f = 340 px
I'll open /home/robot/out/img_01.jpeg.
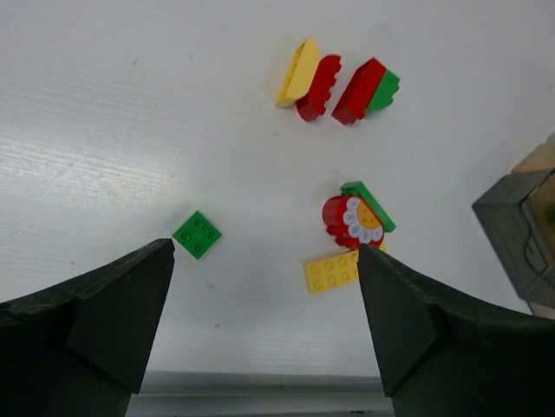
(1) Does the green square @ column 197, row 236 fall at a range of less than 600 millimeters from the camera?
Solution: yes
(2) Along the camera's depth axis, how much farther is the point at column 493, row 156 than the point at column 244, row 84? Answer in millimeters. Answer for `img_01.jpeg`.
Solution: about 100 millimeters
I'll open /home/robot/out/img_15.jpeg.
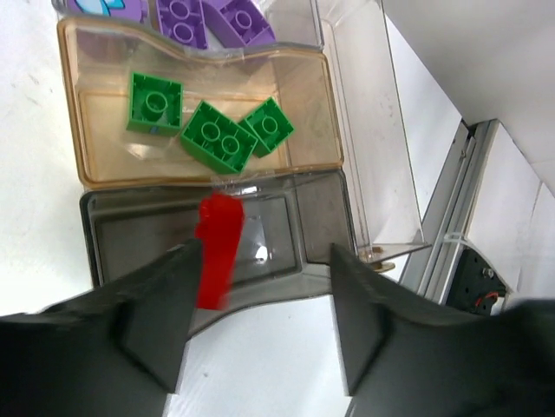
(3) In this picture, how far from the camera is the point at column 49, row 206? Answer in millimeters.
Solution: about 199 millimeters
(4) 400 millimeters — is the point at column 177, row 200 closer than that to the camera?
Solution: yes
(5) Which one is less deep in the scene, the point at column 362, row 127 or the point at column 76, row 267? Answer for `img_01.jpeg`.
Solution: the point at column 76, row 267
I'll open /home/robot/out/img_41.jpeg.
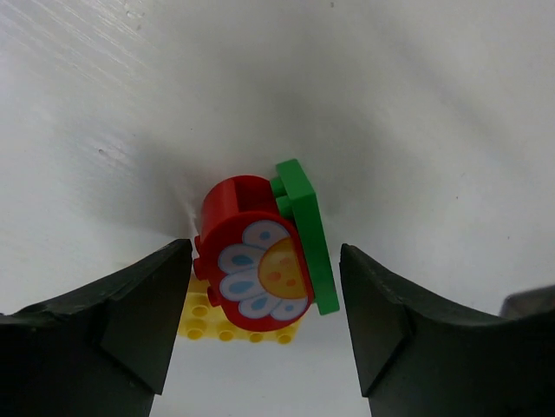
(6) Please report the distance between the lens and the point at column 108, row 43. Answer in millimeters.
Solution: about 115 millimeters
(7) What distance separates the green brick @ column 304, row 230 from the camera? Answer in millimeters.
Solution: about 126 millimeters
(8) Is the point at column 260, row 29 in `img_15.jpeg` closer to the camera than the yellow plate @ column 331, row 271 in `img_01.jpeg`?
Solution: yes
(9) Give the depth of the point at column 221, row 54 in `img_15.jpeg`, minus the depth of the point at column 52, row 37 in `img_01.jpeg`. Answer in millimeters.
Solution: -66 millimeters
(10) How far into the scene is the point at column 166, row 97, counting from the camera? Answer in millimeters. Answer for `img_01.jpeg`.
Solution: about 310 millimeters
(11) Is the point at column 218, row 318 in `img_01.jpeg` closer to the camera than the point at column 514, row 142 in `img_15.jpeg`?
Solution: yes
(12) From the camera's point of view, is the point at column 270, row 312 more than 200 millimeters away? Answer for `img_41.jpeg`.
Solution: no
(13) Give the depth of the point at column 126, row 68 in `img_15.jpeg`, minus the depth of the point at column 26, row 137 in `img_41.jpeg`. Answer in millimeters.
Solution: 80 millimeters
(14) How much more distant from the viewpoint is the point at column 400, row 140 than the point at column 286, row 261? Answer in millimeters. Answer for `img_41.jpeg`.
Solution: about 20 millimeters
